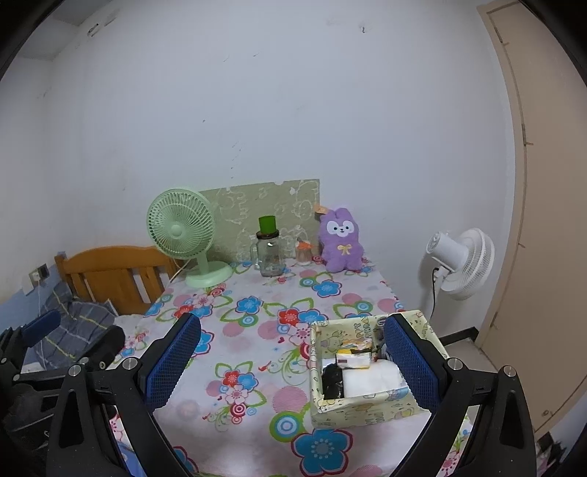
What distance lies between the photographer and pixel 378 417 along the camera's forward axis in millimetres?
231

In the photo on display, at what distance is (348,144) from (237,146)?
1.249 ft

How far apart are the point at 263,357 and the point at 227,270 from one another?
40.6 centimetres

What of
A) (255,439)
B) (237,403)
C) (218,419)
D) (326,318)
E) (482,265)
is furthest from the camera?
(482,265)

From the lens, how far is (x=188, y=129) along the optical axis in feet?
2.181

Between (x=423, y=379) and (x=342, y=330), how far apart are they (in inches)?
11.77

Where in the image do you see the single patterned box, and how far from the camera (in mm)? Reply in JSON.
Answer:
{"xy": [367, 404], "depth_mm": 211}

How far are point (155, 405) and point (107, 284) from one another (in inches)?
46.81

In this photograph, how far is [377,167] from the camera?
73.5 centimetres

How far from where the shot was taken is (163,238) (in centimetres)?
58.0

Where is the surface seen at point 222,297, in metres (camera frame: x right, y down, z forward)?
(-0.200, 0.133, 0.627)

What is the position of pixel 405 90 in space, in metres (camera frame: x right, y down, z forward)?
(0.428, -0.609, 0.612)

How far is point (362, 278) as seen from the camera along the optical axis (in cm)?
65.6

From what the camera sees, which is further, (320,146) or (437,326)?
(437,326)

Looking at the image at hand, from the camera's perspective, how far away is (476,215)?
0.793 metres

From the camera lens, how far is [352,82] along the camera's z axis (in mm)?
612

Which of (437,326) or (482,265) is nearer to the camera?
(482,265)

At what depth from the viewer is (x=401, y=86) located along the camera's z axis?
60.5 centimetres
